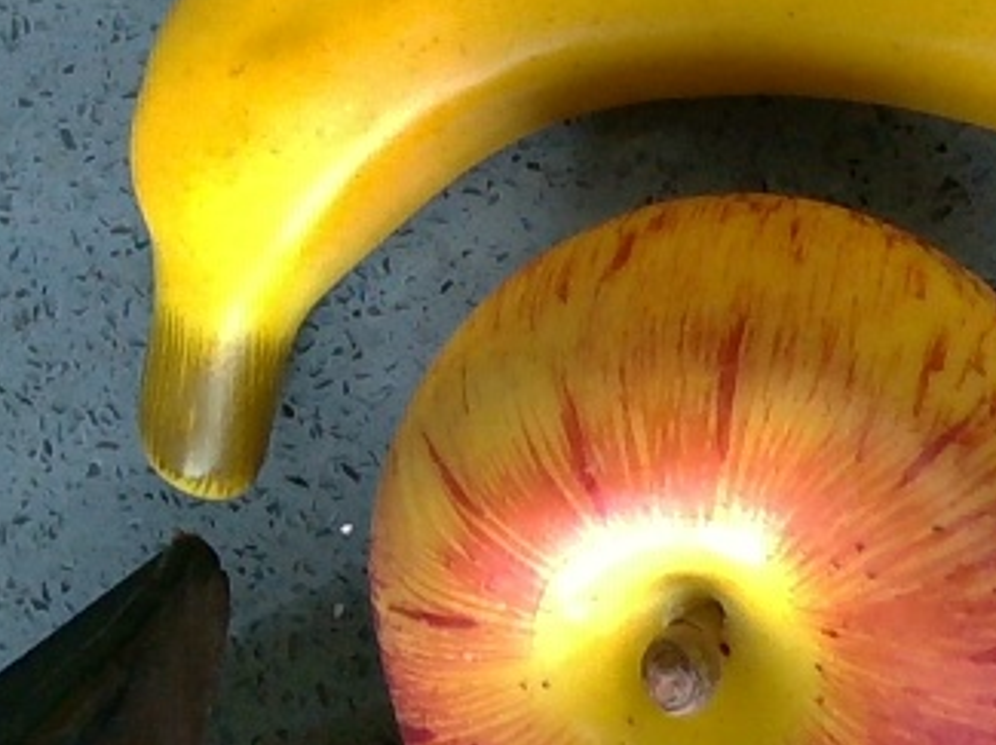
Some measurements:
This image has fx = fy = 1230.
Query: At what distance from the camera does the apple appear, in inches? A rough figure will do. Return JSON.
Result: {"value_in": 4}
